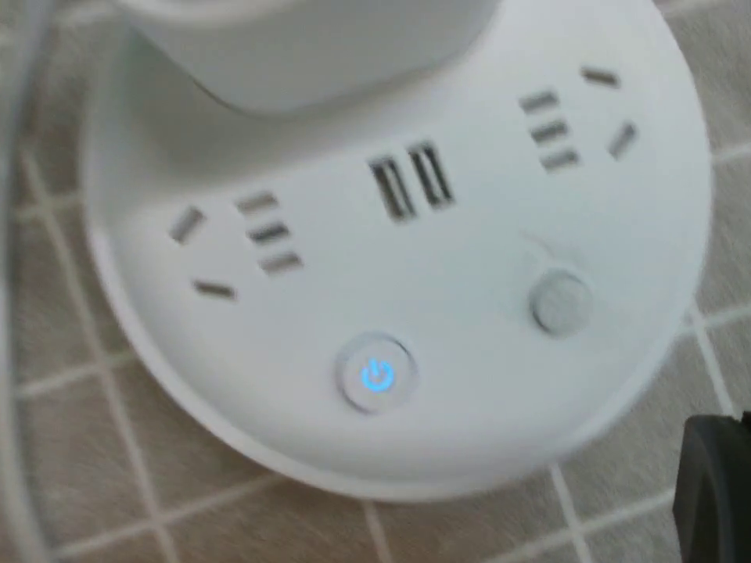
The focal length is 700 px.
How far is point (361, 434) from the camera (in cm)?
15.5
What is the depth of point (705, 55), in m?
0.186
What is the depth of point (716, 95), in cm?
18.7
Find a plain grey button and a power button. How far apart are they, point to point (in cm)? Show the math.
Plain grey button: at (559, 303), depth ~ 15.8 cm
Power button: at (376, 375), depth ~ 15.4 cm
Offset in the image plane ~ 4.3 cm
Depth offset = 15.8 - 15.4 = 0.4 cm
Straight-line distance = sqrt(offset in the image plane**2 + depth offset**2) = sqrt(4.3**2 + 0.4**2) = 4.3 cm
